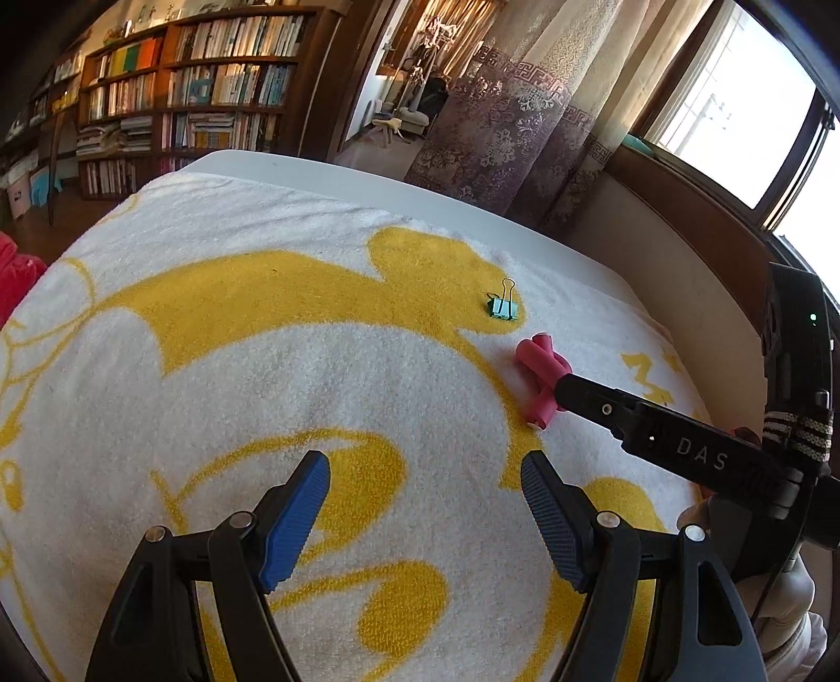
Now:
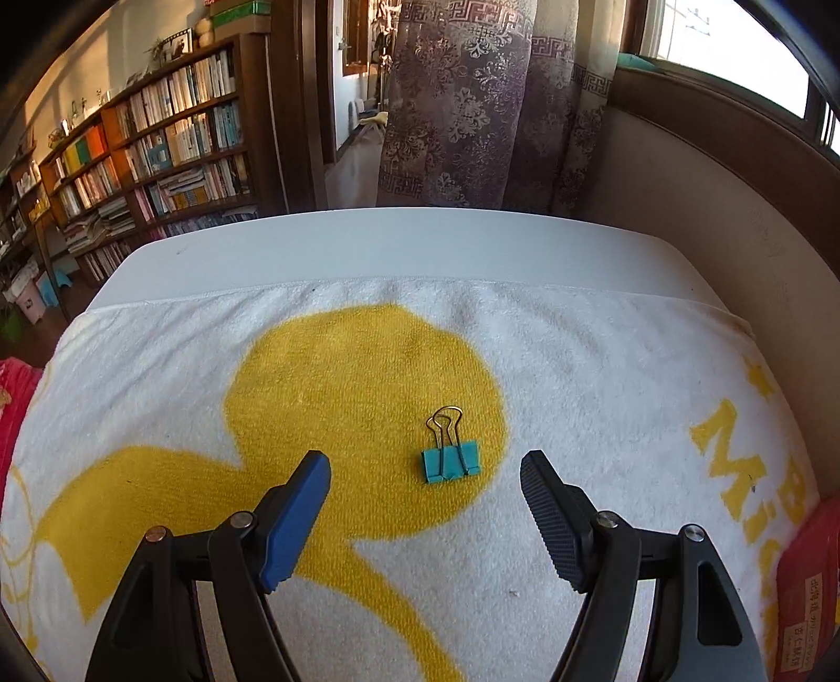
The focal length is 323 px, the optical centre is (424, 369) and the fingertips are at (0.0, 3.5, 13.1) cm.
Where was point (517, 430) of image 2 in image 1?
[529, 313]
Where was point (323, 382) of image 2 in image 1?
[430, 260]
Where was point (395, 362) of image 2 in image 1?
[466, 266]
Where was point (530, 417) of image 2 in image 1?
[536, 310]
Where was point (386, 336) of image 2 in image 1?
[459, 254]
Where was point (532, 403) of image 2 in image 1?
[536, 306]
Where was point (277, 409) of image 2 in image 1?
[404, 263]
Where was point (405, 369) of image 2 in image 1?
[472, 270]
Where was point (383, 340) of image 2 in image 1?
[458, 255]
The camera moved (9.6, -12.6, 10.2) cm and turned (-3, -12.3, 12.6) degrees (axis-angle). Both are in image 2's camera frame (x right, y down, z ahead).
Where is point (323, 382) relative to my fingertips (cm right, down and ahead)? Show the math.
In image 1: (430, 260)
Lens distortion: small
With the camera's turn undone = (430, 260) rotated by (3, 12.3, -12.6) degrees = (474, 232)
Shift in x = 474 - 323 = 151 px
Pixels from centre = 474 - 424 = 50 px
Depth = (focal length · move right - pixels from centre · move ahead) / shift = (323 · 9.6 - 50 · 10.2) / 151 = (3100.8 - 510) / 151 = 2590.8 / 151 = 17.2 cm
Right of the camera ≈ -5.6 cm
Down from the camera ≈ 0.8 cm
From the fingertips = (right, down, depth) - fingertips = (-5.6, 0.8, 17.2) - (0.0, 3.5, 13.1) = (-5.6, -2.7, 4.1) cm
Between the fingers? no
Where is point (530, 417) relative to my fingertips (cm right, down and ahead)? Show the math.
In image 1: (536, 310)
Lens distortion: small
With the camera's turn undone = (536, 310) rotated by (3, 12.3, -12.6) degrees = (603, 251)
Shift in y = 251 - 417 = -166 px
Pixels from centre = 251 - 369 = -118 px
Depth = (focal length · move down - pixels from centre · move ahead) / shift = (323 · (-12.6) - (-118) · 10.2) / (-166) = (-4069.8 - (-1203.6)) / (-166) = -2866.2 / (-166) = 17.3 cm
Right of the camera ≈ 5.9 cm
Down from the camera ≈ 2.7 cm
From the fingertips = (right, down, depth) - fingertips = (5.9, 2.7, 17.3) - (0.0, 3.5, 13.1) = (5.9, -0.8, 4.2) cm
Between the fingers? no
